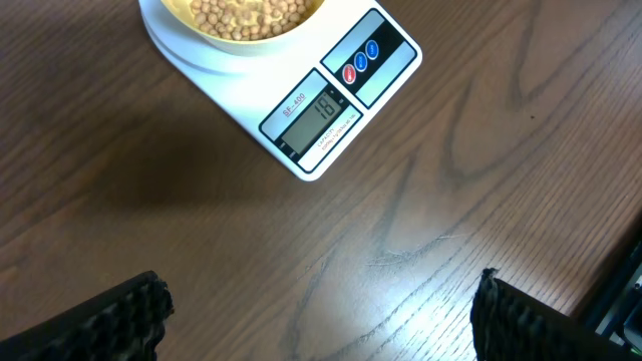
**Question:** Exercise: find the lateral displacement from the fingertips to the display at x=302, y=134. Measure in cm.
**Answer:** left by 1.7 cm

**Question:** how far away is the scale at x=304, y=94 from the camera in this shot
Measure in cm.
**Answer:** 26.0 cm

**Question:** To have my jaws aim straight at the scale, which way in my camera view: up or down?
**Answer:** up

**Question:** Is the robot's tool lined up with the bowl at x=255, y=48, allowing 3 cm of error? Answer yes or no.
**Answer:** no

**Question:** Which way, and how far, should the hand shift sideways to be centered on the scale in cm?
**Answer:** left by 1.5 cm

